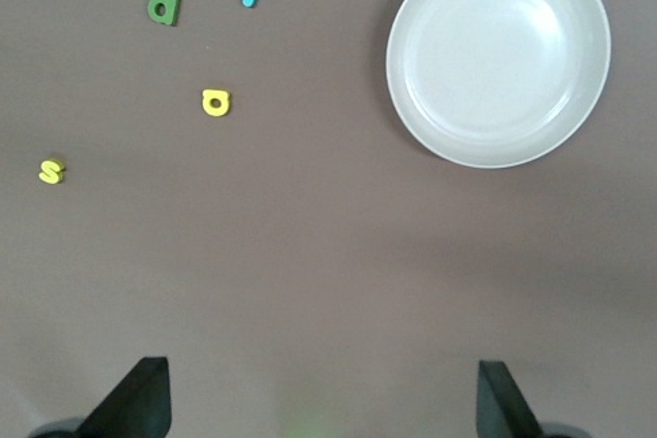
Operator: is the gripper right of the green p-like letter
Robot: yes
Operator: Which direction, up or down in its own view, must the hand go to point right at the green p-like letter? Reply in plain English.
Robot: Direction: up.
